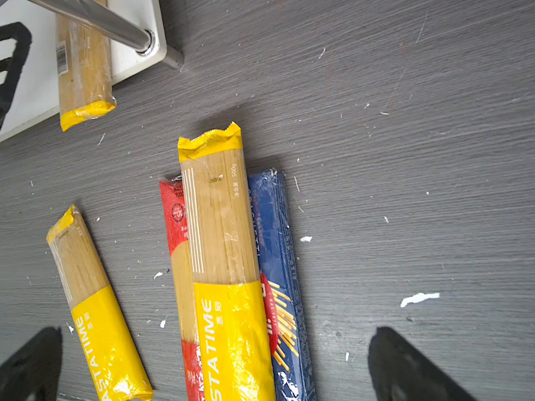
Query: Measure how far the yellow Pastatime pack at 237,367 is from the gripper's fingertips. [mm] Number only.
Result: 270
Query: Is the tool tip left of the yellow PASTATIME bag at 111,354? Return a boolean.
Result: False
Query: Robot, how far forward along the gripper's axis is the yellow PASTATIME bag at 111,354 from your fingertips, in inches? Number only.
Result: 8.9
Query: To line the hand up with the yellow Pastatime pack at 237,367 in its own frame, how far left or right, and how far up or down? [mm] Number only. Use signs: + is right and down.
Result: [11, 231]
